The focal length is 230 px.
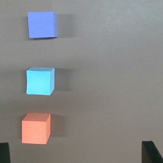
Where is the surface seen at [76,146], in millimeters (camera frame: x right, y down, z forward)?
(-14, 181, 645)

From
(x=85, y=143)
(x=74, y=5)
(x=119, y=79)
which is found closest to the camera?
(x=74, y=5)

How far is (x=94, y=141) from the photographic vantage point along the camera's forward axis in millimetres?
639

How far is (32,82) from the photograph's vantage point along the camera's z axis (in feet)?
1.775

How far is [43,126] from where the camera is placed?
1.882 ft

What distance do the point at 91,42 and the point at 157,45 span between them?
0.173 m

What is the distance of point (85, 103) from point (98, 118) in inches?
2.21

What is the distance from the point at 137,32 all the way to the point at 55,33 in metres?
0.211

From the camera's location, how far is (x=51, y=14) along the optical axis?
0.513 meters

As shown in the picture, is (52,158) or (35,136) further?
(52,158)

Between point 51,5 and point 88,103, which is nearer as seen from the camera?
point 51,5

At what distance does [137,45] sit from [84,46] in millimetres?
139

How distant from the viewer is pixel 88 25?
0.570 metres

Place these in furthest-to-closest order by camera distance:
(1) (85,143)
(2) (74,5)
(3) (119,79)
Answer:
(1) (85,143) → (3) (119,79) → (2) (74,5)

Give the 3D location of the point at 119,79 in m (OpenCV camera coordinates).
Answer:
(0.102, -0.007, 0.597)

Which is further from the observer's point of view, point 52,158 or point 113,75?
point 52,158

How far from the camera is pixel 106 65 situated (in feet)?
1.939

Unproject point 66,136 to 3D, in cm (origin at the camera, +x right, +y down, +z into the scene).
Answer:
(-4.1, 15.1, 64.0)

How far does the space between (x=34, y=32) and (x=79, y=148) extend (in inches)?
13.54

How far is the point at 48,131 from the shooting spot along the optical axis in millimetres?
610

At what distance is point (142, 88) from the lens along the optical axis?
1.966 feet

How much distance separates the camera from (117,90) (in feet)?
1.982

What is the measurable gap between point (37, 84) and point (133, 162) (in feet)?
1.152
